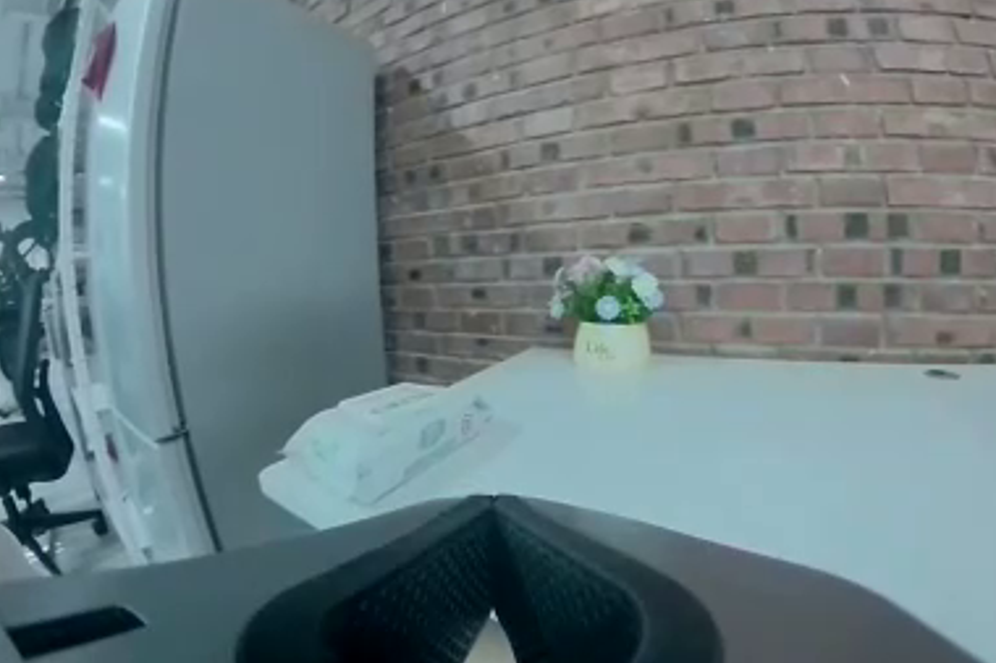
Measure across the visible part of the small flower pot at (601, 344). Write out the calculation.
True size ≈ 11.5 cm
Edges: (575, 347), (648, 347)
Apparent size = 648 - 575 = 73 px
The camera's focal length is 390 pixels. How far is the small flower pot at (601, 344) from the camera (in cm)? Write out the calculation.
Distance = focal length × true size / apparent size = 390 × 11.5 / 73 = 61.4 cm
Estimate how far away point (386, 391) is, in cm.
37.3
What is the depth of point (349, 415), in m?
0.323
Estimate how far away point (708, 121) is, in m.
0.606
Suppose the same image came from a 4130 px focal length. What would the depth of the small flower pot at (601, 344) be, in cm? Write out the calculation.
Distance = focal length × true size / apparent size = 4130 × 11.5 / 73 = 650.6 cm
